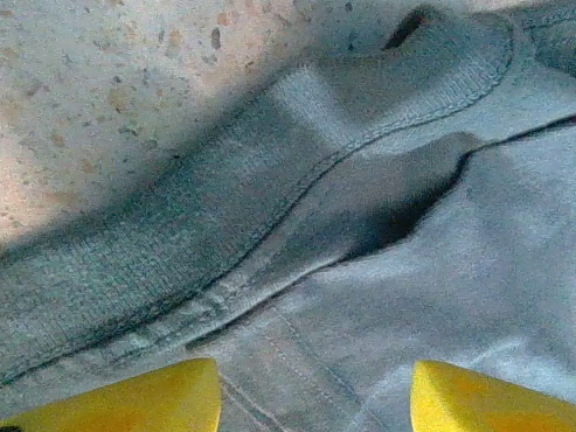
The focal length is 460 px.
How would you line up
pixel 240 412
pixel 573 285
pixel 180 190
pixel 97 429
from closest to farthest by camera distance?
1. pixel 97 429
2. pixel 180 190
3. pixel 240 412
4. pixel 573 285

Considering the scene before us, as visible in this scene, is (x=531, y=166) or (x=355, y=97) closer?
(x=355, y=97)

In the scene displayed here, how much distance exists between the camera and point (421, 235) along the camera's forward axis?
121mm

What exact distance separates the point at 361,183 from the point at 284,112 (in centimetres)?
2.7

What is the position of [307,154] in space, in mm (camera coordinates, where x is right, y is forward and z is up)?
(4, 96, 13)

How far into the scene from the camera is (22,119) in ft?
0.24

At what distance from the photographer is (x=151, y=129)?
8.3cm

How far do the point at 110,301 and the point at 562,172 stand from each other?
13.9cm

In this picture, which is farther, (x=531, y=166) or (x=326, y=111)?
(x=531, y=166)

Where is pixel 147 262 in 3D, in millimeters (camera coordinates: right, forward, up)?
(-28, 91, -9)

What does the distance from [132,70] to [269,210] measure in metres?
0.04

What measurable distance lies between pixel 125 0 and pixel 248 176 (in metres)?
0.04

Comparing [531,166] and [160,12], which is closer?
[160,12]

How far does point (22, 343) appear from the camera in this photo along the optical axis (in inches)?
3.54

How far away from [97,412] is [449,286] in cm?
10.8

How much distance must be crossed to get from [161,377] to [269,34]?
2.58 inches

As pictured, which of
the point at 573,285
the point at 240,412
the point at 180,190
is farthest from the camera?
the point at 573,285

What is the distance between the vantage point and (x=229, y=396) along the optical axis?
0.12 m

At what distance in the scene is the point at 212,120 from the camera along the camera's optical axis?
0.09 metres

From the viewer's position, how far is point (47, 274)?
0.282ft

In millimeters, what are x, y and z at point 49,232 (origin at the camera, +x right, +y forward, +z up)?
(-43, 83, -3)

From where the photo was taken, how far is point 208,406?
0.284 feet

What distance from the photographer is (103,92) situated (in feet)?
0.25
